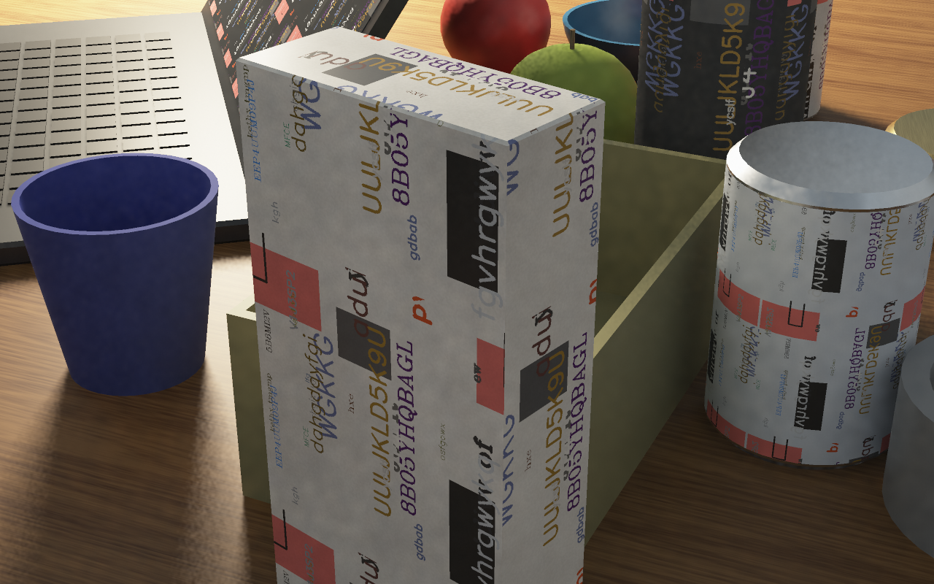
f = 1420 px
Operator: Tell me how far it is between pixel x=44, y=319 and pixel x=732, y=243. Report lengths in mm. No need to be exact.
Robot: 304 millimetres
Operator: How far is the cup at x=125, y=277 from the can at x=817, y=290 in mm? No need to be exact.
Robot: 251 millimetres
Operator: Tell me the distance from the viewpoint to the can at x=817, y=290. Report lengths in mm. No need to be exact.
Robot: 479 millimetres
